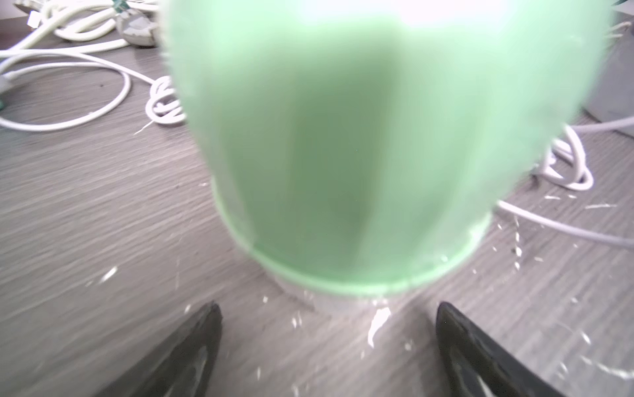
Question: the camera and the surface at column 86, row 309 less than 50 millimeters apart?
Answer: Nope

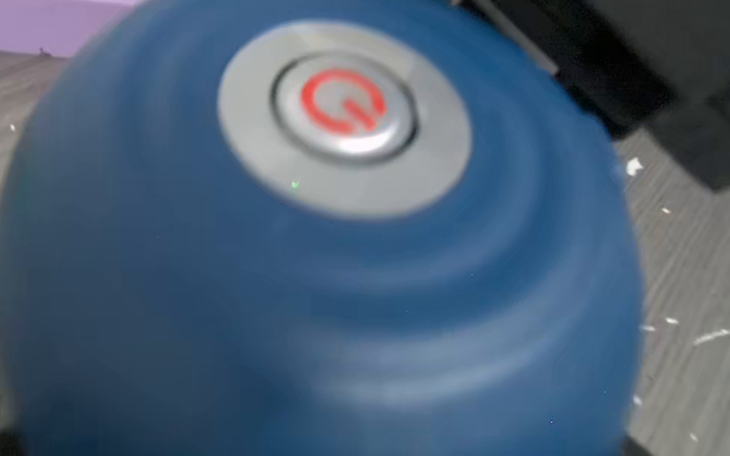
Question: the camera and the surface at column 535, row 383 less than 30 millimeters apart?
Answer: Nope

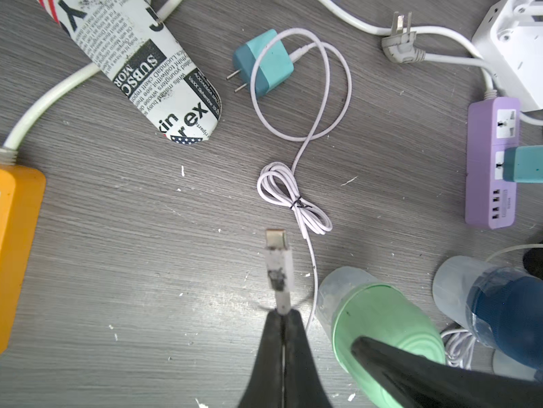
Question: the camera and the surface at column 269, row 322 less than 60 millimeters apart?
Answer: Nope

